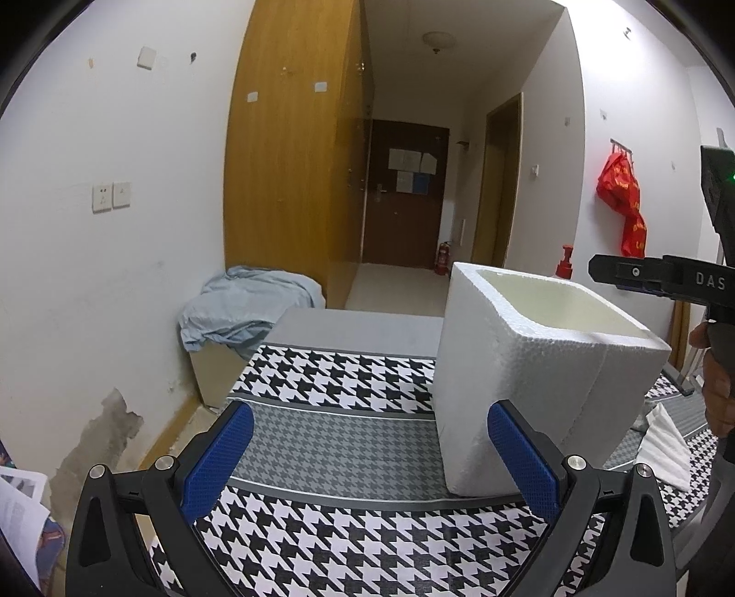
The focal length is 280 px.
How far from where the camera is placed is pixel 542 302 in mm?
283

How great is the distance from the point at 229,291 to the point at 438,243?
3.181 m

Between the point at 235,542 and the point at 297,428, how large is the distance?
0.461 feet

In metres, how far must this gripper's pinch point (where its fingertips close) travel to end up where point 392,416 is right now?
0.188

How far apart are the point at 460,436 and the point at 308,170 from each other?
4.364 feet

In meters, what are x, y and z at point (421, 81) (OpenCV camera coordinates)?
(0.658, -3.017, 2.594)

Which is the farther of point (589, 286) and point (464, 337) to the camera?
point (589, 286)

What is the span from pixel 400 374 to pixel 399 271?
342.3 centimetres

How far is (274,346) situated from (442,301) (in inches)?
101.22

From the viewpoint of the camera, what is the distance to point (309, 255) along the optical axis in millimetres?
1380

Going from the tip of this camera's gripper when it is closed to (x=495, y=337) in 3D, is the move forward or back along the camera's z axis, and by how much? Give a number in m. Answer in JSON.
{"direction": "forward", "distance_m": 0.034}

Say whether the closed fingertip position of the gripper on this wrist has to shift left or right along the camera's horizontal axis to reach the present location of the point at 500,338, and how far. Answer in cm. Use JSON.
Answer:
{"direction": "right", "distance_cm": 7.8}

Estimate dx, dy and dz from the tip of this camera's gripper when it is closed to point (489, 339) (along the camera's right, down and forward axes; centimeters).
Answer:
(7.8, -2.2, 4.2)

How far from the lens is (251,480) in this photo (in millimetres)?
205

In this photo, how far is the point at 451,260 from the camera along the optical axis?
141.02 inches

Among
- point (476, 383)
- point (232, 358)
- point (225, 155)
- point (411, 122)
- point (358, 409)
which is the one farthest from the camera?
point (411, 122)

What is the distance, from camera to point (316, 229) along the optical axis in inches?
52.09

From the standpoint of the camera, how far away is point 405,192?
3.522 metres

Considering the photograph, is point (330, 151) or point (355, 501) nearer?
point (355, 501)

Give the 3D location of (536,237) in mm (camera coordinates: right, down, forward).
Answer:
(1080, -535, 1555)

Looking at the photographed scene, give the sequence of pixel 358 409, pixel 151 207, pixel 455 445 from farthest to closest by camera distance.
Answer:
pixel 151 207 → pixel 358 409 → pixel 455 445

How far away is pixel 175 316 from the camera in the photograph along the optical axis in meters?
1.008

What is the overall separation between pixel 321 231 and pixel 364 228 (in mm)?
2560

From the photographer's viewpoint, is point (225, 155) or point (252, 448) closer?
point (252, 448)

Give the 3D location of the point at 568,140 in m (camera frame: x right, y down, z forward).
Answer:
(1.128, -1.015, 1.061)

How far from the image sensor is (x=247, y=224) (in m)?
1.316

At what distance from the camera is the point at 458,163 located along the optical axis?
10.662 ft
